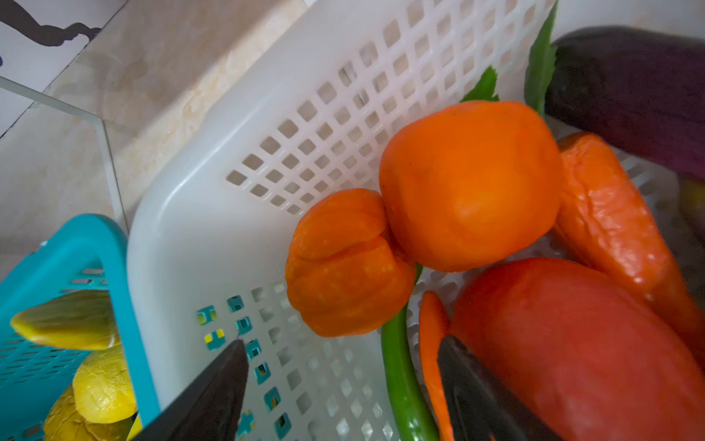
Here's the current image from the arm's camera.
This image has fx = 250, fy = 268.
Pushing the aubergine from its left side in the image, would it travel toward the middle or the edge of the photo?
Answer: the edge
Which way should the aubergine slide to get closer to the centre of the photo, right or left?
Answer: left
